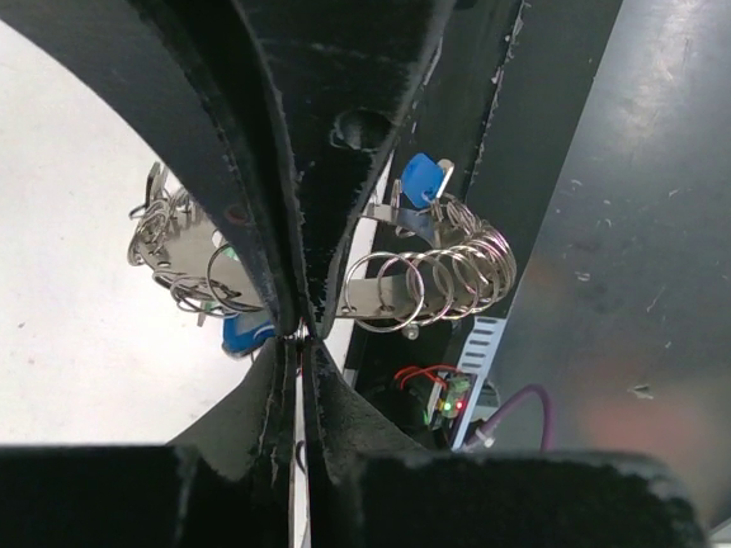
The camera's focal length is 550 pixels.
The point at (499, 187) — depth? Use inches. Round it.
about 17 inches
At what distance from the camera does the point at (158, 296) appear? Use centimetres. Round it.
about 43 centimetres
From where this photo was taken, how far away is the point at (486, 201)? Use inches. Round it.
about 17 inches
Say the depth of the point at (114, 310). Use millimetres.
about 431 millimetres
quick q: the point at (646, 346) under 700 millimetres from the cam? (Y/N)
Y
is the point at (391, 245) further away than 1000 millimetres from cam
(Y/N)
N
